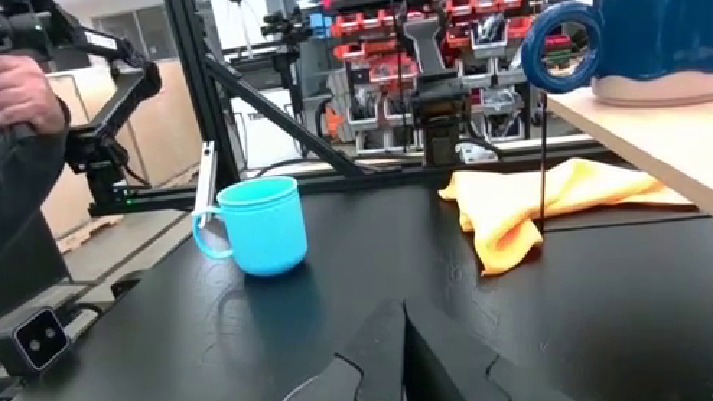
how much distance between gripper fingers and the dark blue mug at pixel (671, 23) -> approx. 33.4 cm
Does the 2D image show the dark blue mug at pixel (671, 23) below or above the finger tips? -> above
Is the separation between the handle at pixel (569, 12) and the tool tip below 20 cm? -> no
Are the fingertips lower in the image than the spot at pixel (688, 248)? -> yes
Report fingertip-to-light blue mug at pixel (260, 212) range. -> approx. 38.7 cm
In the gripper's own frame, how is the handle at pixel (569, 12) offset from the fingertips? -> 15.1 cm to the right / 9.0 cm up / 29.2 cm forward
